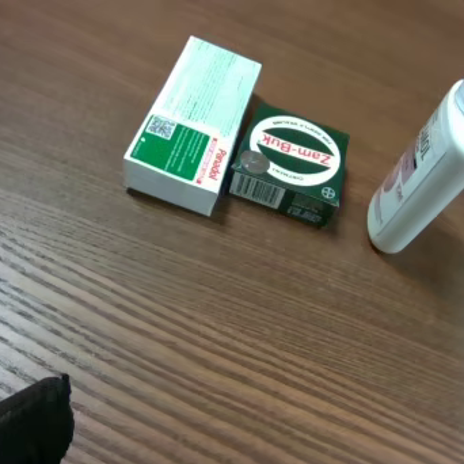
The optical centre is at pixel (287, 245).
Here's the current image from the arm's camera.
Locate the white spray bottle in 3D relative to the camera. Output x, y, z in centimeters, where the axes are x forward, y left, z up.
(19.9, -8.0, 4.9)
